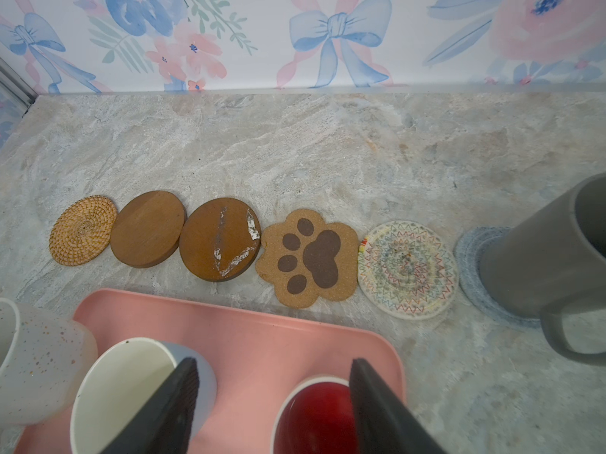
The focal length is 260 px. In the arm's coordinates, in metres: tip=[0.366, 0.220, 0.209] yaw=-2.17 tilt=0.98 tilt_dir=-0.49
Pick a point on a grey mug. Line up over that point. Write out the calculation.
Grey mug: pixel (573, 262)
Spot straight below the gripper: (306, 376)
Offset right in the image ≈ 0.194 m
Offset up in the image ≈ 0.067 m
Image right, in the arm's axes = (cos(yaw), sin(yaw)) = (cos(-2.17), sin(-2.17)) = (-0.564, -0.826)
Image up, in the arm's axes = (-sin(yaw), cos(yaw)) = (0.826, -0.564)
Move = offset right × image right + offset up × image up = 0.194 × (-0.564, -0.826) + 0.067 × (0.826, -0.564) = (-0.054, -0.198) m
Goal = tip + move = (0.366, 0.220) + (-0.054, -0.198) = (0.312, 0.022) m
Length of the move = √((-0.054)² + (-0.198)²) = 0.205 m
Lined up to begin with (within 0.02 m)? 0.205 ≥ 0.02, so no
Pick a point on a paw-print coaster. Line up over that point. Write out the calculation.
Paw-print coaster: pixel (308, 260)
Spot straight below the gripper: (306, 376)
Offset right in the image ≈ 0.008 m
Offset up in the image ≈ 0.117 m
Image right, in the arm's axes = (cos(yaw), sin(yaw)) = (cos(-2.17), sin(-2.17)) = (-0.564, -0.826)
Image up, in the arm's axes = (-sin(yaw), cos(yaw)) = (0.826, -0.564)
Move = offset right × image right + offset up × image up = 0.008 × (-0.564, -0.826) + 0.117 × (0.826, -0.564) = (0.092, -0.073) m
Goal = tip + move = (0.366, 0.220) + (0.092, -0.073) = (0.458, 0.147) m
Length of the move = √(0.092² + (-0.073)²) = 0.117 m
Lined up to begin with (within 0.02 m)? 0.117 ≥ 0.02, so no
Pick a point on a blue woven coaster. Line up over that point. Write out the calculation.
Blue woven coaster: pixel (480, 237)
Spot straight below the gripper: (306, 376)
Offset right in the image ≈ 0.207 m
Offset up in the image ≈ 0.134 m
Image right, in the arm's axes = (cos(yaw), sin(yaw)) = (cos(-2.17), sin(-2.17)) = (-0.564, -0.826)
Image up, in the arm's axes = (-sin(yaw), cos(yaw)) = (0.826, -0.564)
Move = offset right × image right + offset up × image up = 0.207 × (-0.564, -0.826) + 0.134 × (0.826, -0.564) = (-0.006, -0.247) m
Goal = tip + move = (0.366, 0.220) + (-0.006, -0.247) = (0.360, -0.027) m
Length of the move = √((-0.006)² + (-0.247)²) = 0.247 m
Lined up to begin with (within 0.02 m)? 0.247 ≥ 0.02, so no
